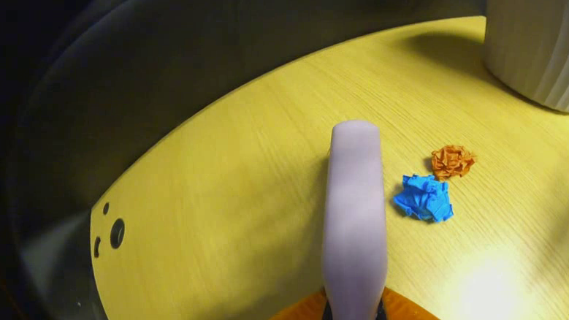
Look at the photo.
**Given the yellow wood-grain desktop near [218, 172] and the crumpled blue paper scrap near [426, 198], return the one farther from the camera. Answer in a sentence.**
That would be the yellow wood-grain desktop.

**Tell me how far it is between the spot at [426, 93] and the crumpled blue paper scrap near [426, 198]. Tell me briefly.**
approx 15.2 centimeters

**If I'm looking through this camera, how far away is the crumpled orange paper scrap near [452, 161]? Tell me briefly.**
15.2 centimeters.

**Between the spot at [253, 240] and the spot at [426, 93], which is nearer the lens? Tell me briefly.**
The spot at [253, 240], I think.

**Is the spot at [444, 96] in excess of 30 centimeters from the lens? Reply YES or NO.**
NO

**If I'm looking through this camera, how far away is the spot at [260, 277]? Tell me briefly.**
About 16.4 centimeters.

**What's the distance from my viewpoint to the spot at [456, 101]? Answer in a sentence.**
It's about 19.4 centimeters away.

